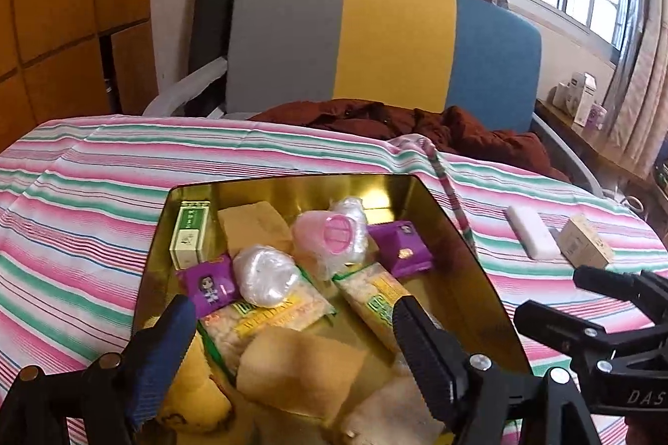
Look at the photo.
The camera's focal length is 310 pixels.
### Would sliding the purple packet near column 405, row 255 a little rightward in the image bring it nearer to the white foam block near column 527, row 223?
yes

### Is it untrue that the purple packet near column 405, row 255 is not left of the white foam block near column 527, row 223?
yes

